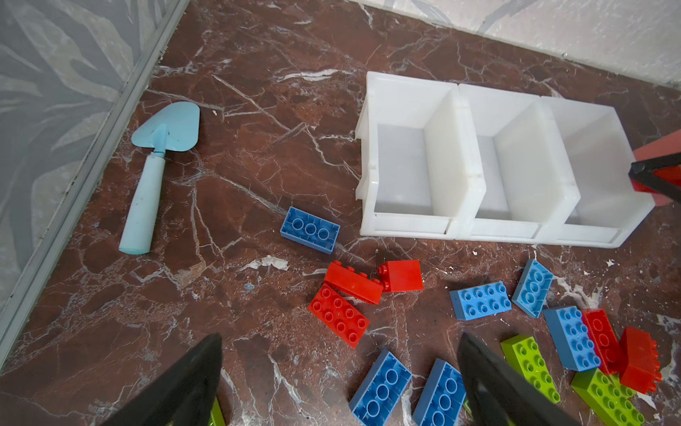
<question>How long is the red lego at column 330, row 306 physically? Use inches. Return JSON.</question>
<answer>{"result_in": 2.5}</answer>
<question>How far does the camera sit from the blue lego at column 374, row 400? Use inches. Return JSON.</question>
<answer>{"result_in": 9.3}</answer>
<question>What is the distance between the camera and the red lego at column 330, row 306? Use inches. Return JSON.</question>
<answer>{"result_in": 10.3}</answer>
